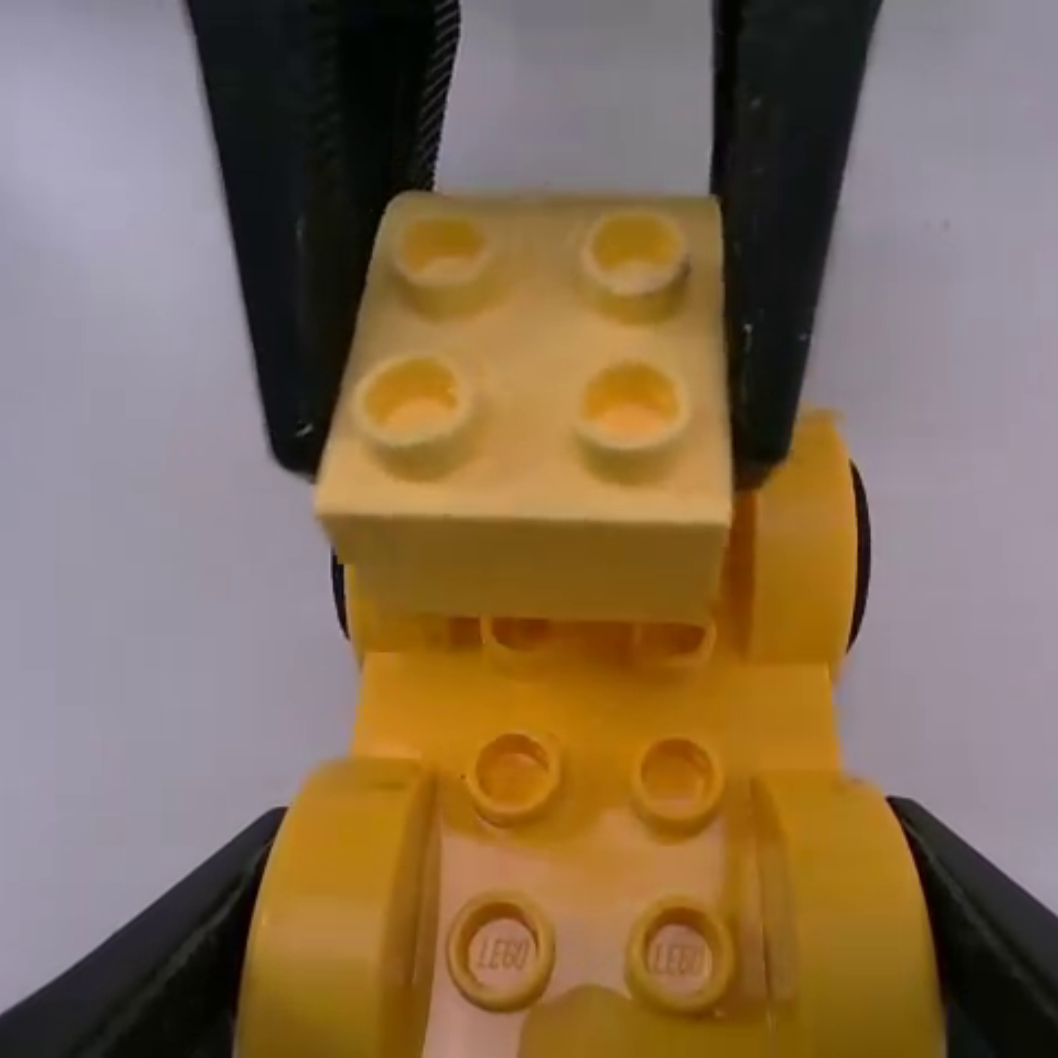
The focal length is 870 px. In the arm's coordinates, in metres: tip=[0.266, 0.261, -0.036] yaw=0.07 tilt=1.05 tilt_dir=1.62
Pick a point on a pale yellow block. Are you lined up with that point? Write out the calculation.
Pale yellow block: at (527, 452)
Where the gripper would land, going straight down: (593, 856)
Offset right in the image ≈ -0.006 m
Offset up in the image ≈ 0.019 m
Image right, in the arm's axes = (cos(yaw), sin(yaw)) = (cos(0.07), sin(0.07)) = (0.998, 0.070)
Image up, in the arm's axes = (-sin(yaw), cos(yaw)) = (-0.070, 0.998)
Move = offset right × image right + offset up × image up = -0.006 × (0.998, 0.070) + 0.019 × (-0.070, 0.998) = (-0.007, 0.019) m
Target = tip + move = (0.266, 0.261) + (-0.007, 0.019) = (0.259, 0.280) m
Length of the move = √((-0.007)² + 0.019²) = 0.02025 m
Lined up (within 0.02 m)? 0.02025 ≥ 0.02, so no
